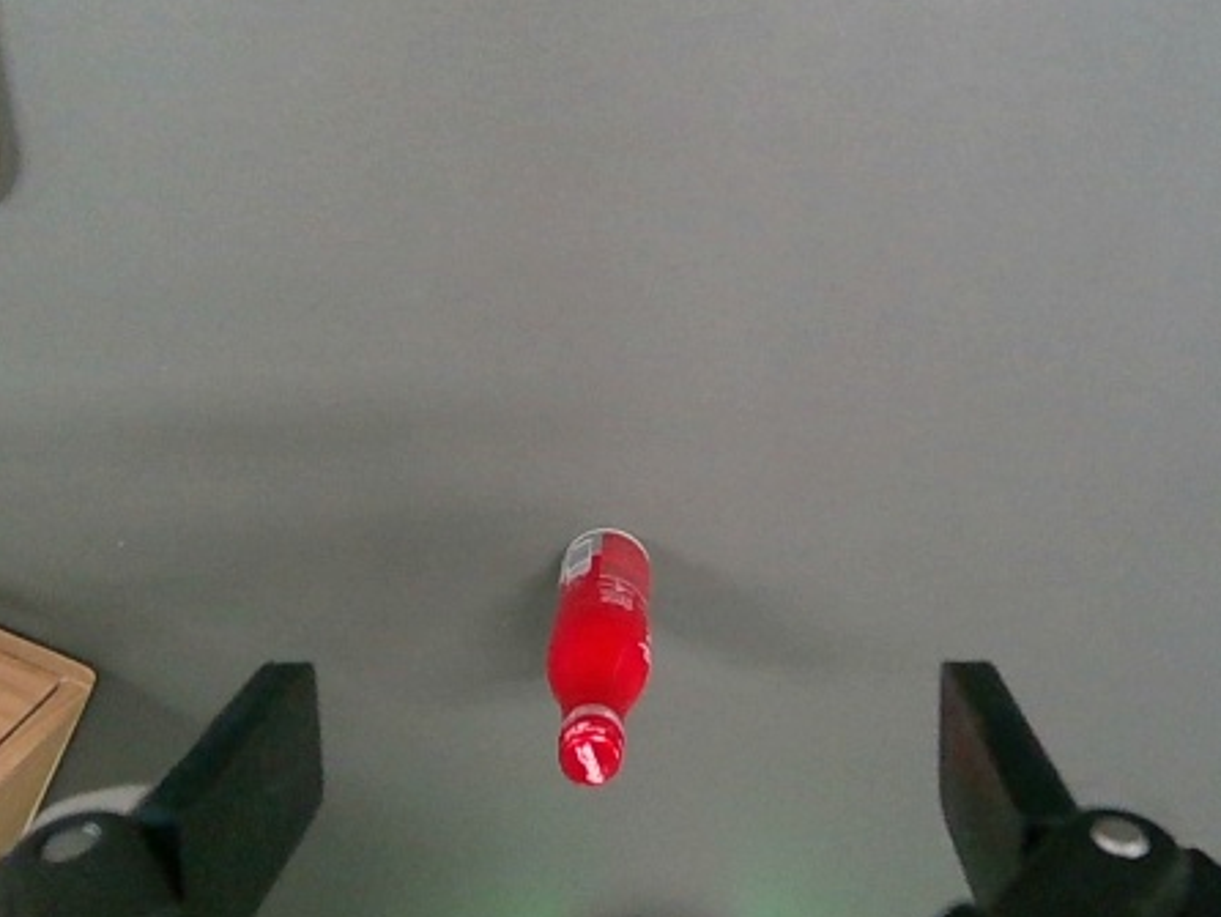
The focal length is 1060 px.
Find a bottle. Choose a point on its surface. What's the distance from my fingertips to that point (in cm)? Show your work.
Where the fingertips would meet: at (616, 684), depth ≈ 15.5 cm
Bottle: at (600, 641), depth ≈ 50.5 cm
Ahead = object depth - fingertip depth = 50.5 - 15.5 = 35.0 cm
Right of the fingertips ≈ -3.0 cm
Down from the fingertips ≈ 10.0 cm
Straight-line distance = sqrt(ahead^2 + right^2 + down^2) = sqrt(35.0^2 + (-3.0)^2 + 10.0^2) = 36.5 cm
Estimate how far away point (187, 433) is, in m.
0.60
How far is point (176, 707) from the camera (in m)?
0.63
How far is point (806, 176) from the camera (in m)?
0.59
